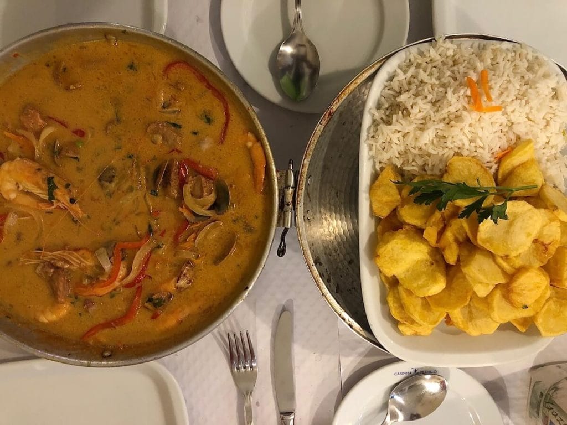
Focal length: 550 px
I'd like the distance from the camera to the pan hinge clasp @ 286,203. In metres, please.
0.474
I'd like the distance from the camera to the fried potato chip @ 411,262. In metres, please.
0.440
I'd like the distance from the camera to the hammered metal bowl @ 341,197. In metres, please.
0.508
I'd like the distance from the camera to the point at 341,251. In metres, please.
0.507
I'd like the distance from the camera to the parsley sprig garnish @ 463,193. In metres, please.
0.419
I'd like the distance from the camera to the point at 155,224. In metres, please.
0.475
